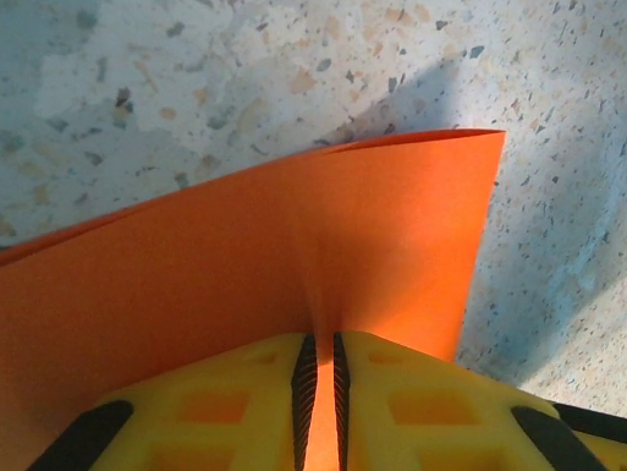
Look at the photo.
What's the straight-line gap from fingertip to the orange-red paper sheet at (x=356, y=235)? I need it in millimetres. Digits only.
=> 25
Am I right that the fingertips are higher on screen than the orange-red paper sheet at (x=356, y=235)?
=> no
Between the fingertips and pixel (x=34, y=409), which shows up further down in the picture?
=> pixel (x=34, y=409)
